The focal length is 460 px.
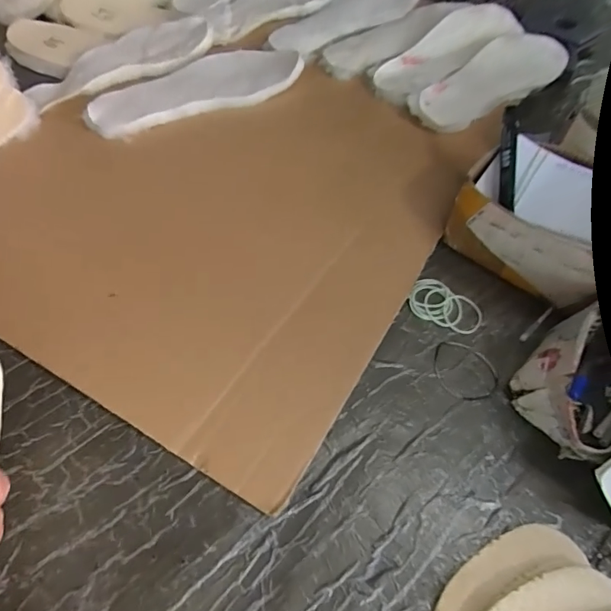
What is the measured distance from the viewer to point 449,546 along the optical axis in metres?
0.350

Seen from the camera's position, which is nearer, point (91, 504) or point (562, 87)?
point (91, 504)

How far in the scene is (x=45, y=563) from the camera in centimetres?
32.8

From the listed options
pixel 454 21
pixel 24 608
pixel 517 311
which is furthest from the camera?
pixel 454 21

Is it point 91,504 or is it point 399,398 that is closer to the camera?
point 91,504

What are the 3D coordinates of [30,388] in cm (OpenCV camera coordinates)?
(-23.9, 7.2, 40.2)

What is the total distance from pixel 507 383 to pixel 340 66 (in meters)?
0.483

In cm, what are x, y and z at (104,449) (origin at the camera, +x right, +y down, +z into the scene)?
(-16.3, 11.7, 37.6)

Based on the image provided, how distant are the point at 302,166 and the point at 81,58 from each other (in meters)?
0.338

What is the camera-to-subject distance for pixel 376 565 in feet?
1.120

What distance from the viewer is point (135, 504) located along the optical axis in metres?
0.355

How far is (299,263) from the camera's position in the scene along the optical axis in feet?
2.111

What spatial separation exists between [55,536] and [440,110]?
60.5cm

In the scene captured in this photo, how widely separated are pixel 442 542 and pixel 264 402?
0.177m

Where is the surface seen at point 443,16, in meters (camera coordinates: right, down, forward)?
(0.203, -0.425, 0.681)

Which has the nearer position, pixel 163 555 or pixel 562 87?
pixel 163 555

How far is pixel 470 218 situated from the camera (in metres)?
0.465

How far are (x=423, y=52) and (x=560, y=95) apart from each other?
222mm

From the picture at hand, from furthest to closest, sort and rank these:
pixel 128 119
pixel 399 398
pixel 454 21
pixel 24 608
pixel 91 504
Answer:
1. pixel 454 21
2. pixel 128 119
3. pixel 399 398
4. pixel 91 504
5. pixel 24 608

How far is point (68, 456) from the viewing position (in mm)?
370

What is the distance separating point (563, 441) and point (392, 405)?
0.137 m

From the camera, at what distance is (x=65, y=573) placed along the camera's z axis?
326mm

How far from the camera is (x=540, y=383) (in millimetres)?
394
